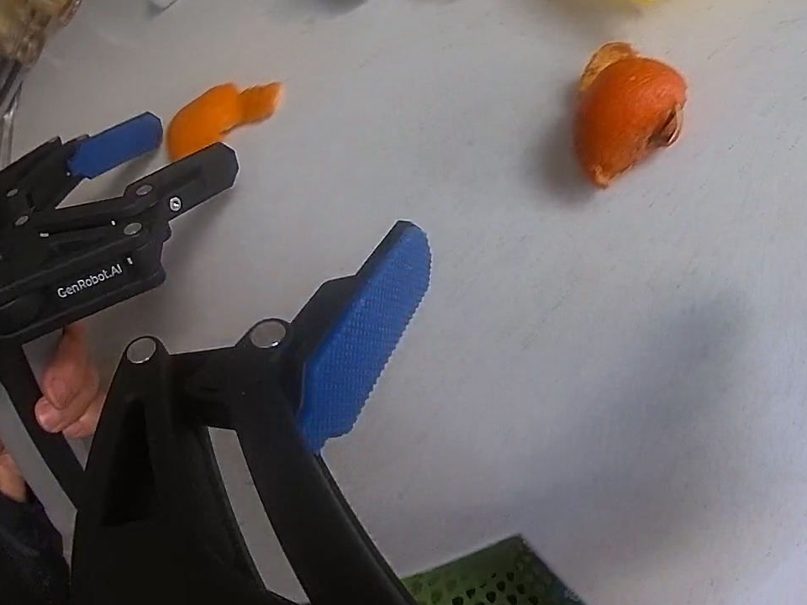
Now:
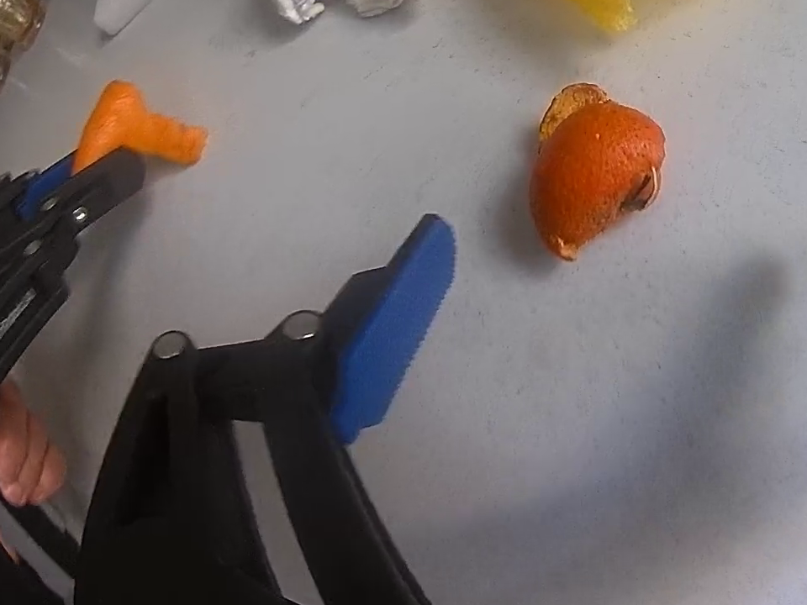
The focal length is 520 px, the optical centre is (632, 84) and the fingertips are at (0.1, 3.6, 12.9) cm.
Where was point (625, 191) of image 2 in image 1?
[653, 125]
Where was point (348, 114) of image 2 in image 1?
[406, 73]
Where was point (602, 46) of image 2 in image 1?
[634, 16]
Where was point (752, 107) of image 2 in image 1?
[762, 68]
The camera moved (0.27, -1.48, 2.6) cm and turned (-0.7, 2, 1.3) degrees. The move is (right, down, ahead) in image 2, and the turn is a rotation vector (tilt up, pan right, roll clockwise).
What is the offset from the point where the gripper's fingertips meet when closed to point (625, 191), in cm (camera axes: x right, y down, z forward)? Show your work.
Same point in image 1: (653, 125)
Lens distortion: small
Without the rotation = (653, 125) rotated by (0.7, -2, -1.3) degrees = (636, 118)
Shift in y = 118 - 191 = -73 px
Pixels from centre = 118 - 84 = 34 px
Depth = (focal length · move down - pixels from centre · move ahead) / shift = (520 · (-1.48) - 34 · 2.6) / (-73) = (-769.6 - 88.4) / (-73) = -858 / (-73) = 11.8 cm
Right of the camera = (x - centre x) · depth / focal length = (625 - 632) · 11.8 / 520 = -0.2 cm
Down from the camera = (y - centre y) · depth / focal length = (191 - 84) · 11.8 / 520 = 2.4 cm
From the fingertips = (right, down, depth) - fingertips = (-0.2, 2.4, 11.8) - (0.1, 3.6, 12.9) = (-0.3, -1.2, -1.1) cm
Between the fingers? maybe
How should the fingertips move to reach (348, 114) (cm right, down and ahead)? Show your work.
Same point in image 1: (406, 73)
Lens distortion: too large to triangulate
Depth by eye ≈ 15.6 cm
Right of the camera ≈ -9.6 cm
Down from the camera ≈ 1.0 cm
From the fingertips = (right, down, depth) - fingertips = (-9.6, 1.0, 15.6) - (0.1, 3.6, 12.9) = (-9.7, -2.6, 2.7) cm
Between the fingers? no
